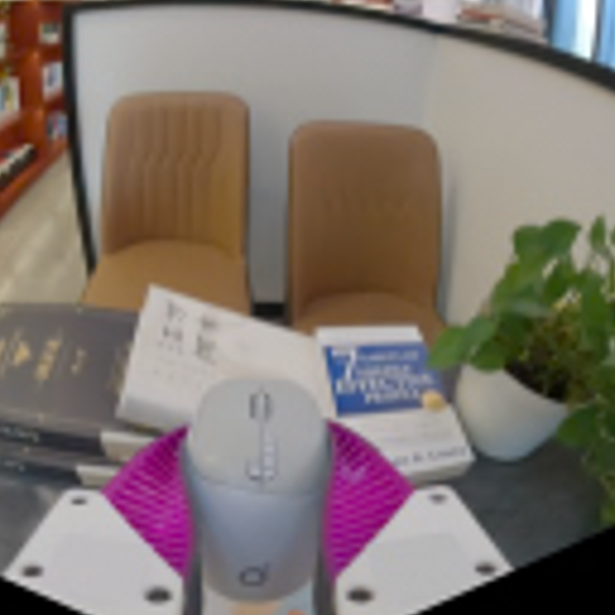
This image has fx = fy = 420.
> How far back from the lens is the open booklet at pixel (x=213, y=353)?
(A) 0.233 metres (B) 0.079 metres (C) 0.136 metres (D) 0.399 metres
D
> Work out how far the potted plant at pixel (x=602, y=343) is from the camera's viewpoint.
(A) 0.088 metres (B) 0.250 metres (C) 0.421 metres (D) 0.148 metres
B
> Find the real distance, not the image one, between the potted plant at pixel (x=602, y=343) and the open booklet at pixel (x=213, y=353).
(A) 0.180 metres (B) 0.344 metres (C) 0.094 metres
B
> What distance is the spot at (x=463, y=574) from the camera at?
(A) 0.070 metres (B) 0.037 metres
A
